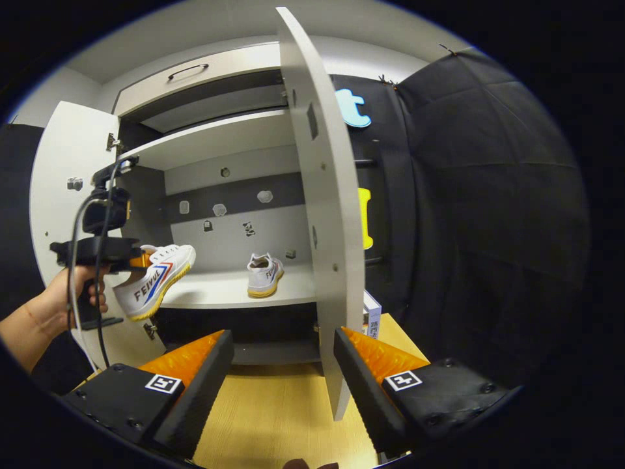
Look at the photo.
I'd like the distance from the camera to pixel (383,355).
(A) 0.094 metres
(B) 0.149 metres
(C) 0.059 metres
A

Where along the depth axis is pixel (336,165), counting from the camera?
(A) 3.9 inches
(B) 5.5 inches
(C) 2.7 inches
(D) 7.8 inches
B

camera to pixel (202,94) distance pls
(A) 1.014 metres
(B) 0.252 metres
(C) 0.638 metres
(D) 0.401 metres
D

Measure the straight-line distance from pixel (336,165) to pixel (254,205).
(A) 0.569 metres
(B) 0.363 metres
A

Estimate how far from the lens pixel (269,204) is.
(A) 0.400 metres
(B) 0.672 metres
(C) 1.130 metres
B

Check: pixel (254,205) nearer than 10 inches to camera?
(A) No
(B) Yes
A

